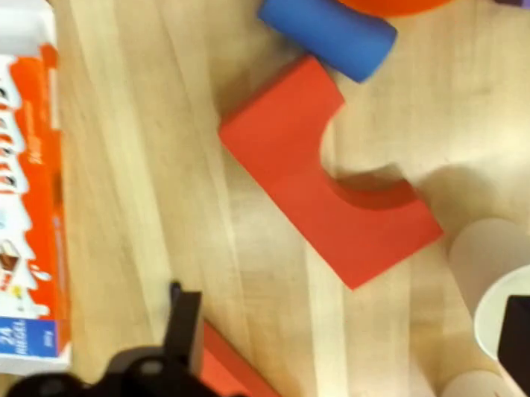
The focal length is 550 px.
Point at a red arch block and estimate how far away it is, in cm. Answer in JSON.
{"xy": [366, 228], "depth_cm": 36.4}
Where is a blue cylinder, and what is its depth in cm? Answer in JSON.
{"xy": [346, 36], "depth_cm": 31.0}
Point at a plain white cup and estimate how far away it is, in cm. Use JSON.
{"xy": [505, 267], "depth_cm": 33.3}
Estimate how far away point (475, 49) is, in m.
0.344
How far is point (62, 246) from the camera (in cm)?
40.8
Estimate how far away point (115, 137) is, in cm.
37.8
